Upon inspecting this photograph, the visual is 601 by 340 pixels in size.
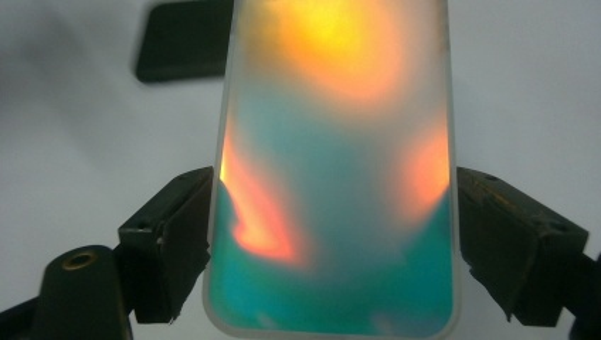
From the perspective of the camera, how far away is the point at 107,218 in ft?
0.586

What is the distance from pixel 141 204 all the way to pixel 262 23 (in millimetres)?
138

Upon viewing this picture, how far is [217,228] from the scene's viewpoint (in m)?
0.082

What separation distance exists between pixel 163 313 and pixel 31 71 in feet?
0.854

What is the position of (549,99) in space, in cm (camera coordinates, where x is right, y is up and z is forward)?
(15.2, 4.3, 18.7)

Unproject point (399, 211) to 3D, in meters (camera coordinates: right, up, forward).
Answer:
(0.026, -0.011, 0.081)

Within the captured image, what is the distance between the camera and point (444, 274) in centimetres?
7.9

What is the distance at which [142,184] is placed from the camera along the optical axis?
0.186 meters

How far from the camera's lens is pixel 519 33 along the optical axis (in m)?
0.210

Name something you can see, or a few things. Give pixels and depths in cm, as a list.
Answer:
- iridescent translucent phone case (340, 142): 8.4 cm

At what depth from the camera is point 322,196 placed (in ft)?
0.270

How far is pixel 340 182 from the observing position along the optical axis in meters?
0.083

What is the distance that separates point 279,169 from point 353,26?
4.7cm

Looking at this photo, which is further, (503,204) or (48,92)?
(48,92)

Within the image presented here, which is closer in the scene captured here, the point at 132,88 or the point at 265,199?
the point at 265,199

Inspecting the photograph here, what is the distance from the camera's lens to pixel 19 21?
257mm

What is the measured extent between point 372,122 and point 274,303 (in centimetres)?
5.5
